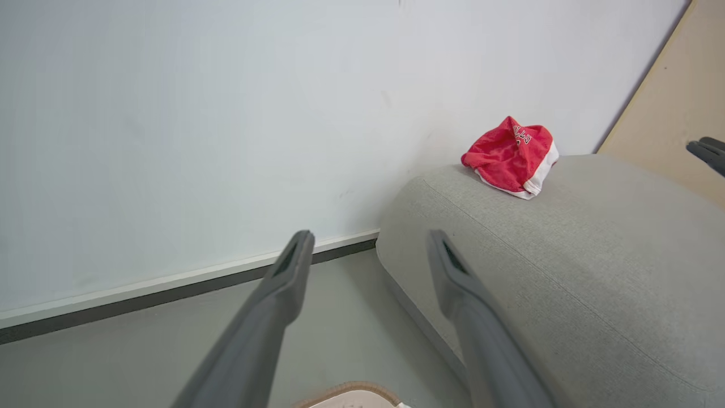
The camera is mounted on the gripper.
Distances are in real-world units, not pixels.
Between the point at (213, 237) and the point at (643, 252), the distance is 0.737 meters.
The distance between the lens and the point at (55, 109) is 0.320 meters.
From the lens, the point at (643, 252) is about 0.407 meters away.
